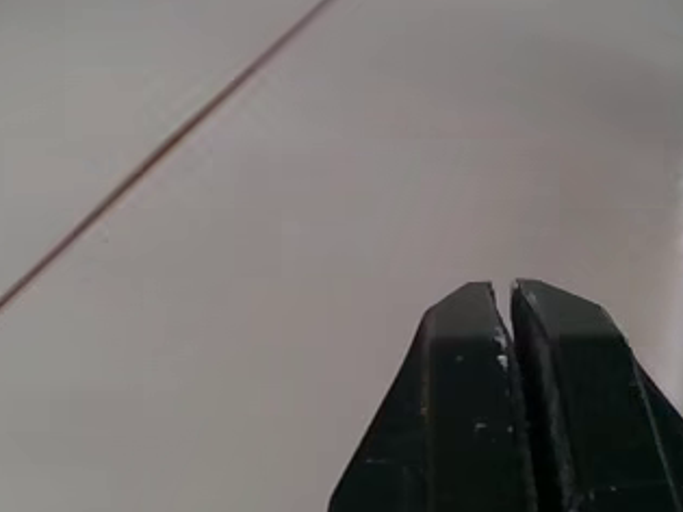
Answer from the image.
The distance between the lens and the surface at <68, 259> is twenty centimetres.
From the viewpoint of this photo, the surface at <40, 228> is twenty-one centimetres away.
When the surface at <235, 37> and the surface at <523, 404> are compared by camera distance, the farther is the surface at <235, 37>.
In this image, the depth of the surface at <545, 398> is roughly seven centimetres.
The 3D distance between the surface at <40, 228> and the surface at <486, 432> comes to seventeen centimetres.
